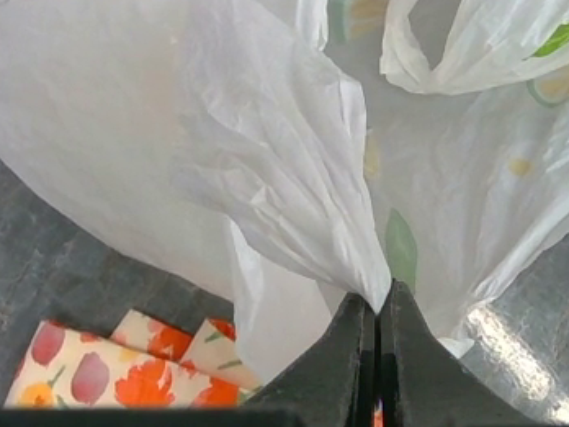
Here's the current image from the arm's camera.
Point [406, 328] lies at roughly 112 mm from the camera.
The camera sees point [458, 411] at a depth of 76 mm.
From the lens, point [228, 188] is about 158 mm away.
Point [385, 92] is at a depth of 402 mm.
